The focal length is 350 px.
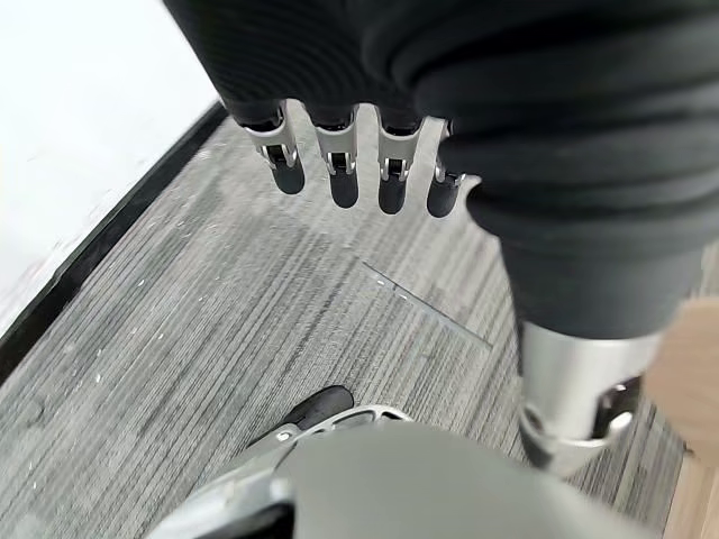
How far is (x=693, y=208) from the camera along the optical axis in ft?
0.16

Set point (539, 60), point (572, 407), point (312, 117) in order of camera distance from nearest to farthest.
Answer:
point (539, 60)
point (572, 407)
point (312, 117)

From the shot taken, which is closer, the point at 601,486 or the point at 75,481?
the point at 75,481

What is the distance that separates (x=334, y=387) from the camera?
1.871 ft

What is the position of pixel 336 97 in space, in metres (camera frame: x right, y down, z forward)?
(-0.007, -0.044, 0.080)

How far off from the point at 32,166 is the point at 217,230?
0.24m

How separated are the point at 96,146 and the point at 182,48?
0.546 ft

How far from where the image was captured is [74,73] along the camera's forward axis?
345 millimetres

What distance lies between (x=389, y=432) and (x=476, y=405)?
22.25 inches

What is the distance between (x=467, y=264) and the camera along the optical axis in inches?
27.14

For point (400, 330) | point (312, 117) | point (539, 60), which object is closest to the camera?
point (539, 60)

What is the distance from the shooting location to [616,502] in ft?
2.20

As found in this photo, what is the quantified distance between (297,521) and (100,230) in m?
0.55

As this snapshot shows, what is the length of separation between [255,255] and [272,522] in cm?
50.6

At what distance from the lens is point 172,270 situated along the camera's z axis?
0.54 meters

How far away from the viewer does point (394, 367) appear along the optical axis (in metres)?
0.61

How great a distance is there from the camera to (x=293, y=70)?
0.07 meters

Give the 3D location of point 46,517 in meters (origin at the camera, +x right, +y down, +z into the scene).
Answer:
(-0.412, 0.292, 0.444)

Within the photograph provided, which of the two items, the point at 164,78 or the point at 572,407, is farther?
the point at 164,78

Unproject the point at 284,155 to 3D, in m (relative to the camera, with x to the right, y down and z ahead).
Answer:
(-0.033, -0.054, 0.141)

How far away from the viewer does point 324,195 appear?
0.63 m

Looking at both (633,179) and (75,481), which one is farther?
(75,481)

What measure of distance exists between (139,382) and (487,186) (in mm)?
579
